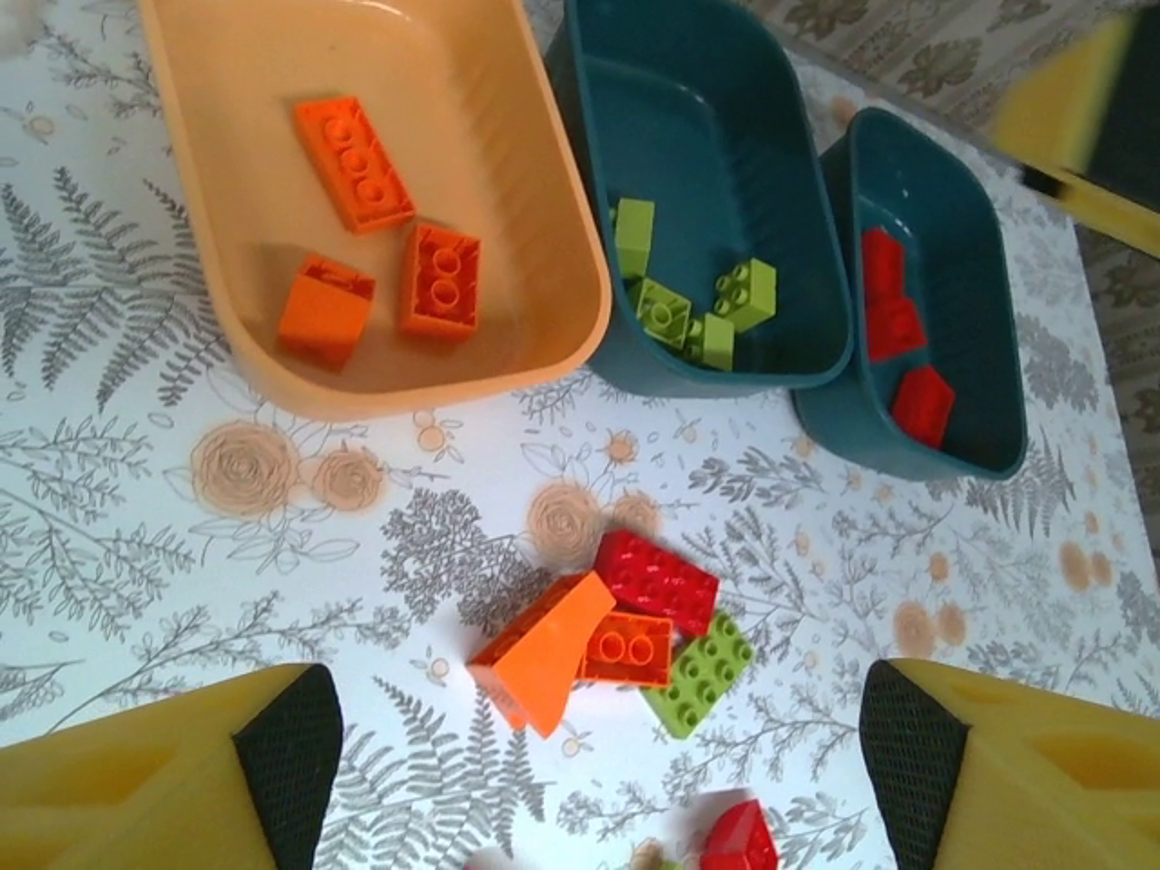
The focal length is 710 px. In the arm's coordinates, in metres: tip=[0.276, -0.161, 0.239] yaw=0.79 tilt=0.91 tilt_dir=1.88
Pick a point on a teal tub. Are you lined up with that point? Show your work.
Teal tub: at (707, 147)
Spot straight below the gripper: (308, 683)
Error right in the picture ≈ 0.213 m
Error up in the picture ≈ 0.336 m
Picture right, in the arm's axes = (cos(yaw), sin(yaw)) = (cos(0.79), sin(0.79)) = (0.704, 0.710)
Picture up, in the arm's axes = (-sin(yaw), cos(yaw)) = (-0.710, 0.704)
Move = error right × picture right + error up × picture up = 0.213 × (0.704, 0.710) + 0.336 × (-0.710, 0.704) = (-0.089, 0.388) m
Target = tip + move = (0.276, -0.161) + (-0.089, 0.388) = (0.187, 0.227) m
Distance to move = √((-0.089)² + 0.388²) = 0.398 m
Lined up (within 0.02 m)? 0.398 ≥ 0.02, so no
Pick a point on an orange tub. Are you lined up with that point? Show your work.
Orange tub: at (492, 147)
Spot straight below the gripper: (308, 683)
Error right in the picture ≈ 0.055 m
Error up in the picture ≈ 0.260 m
Picture right, in the arm's axes = (cos(yaw), sin(yaw)) = (cos(0.79), sin(0.79)) = (0.704, 0.710)
Picture up, in the arm's axes = (-sin(yaw), cos(yaw)) = (-0.710, 0.704)
Move = error right × picture right + error up × picture up = 0.055 × (0.704, 0.710) + 0.260 × (-0.710, 0.704) = (-0.146, 0.222) m
Target = tip + move = (0.276, -0.161) + (-0.146, 0.222) = (0.130, 0.061) m
Distance to move = √((-0.146)² + 0.222²) = 0.266 m
Lined up (within 0.02 m)? 0.266 ≥ 0.02, so no
